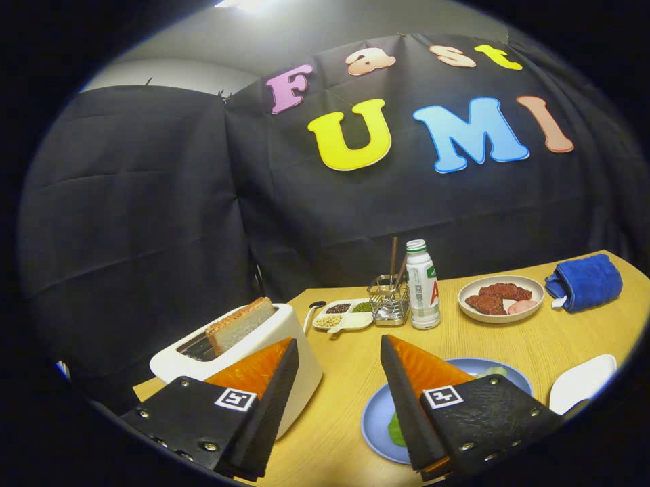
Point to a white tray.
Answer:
(583, 382)

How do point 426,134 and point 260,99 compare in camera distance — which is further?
point 260,99

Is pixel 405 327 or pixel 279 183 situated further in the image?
pixel 279 183

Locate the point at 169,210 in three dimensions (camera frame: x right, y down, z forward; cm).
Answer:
(-58.6, -14.6, 65.5)

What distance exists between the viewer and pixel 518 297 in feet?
1.019

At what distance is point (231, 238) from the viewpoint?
0.896 m

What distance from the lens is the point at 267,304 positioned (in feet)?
0.875

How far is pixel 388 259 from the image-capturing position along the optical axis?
28.15 inches

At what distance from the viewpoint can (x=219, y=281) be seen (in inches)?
32.00

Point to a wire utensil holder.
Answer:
(390, 302)

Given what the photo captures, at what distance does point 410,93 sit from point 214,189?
0.918 meters

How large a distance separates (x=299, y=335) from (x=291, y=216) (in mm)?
646

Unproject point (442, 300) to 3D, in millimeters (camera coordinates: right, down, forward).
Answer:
(292, 164, 472)

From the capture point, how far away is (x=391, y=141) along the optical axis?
0.654m

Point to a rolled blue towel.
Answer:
(584, 282)

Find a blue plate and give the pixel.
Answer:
(375, 416)

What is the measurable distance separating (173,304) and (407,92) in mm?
1238

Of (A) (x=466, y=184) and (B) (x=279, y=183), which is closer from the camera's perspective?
(A) (x=466, y=184)

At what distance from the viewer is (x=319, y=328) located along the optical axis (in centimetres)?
47.8

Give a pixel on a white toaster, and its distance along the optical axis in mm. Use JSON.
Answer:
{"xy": [307, 372], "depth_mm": 266}

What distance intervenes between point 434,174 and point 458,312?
48.4cm

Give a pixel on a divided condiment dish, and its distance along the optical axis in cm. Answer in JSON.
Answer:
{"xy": [342, 316], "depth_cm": 50.3}

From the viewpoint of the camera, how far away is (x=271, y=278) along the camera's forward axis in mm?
965
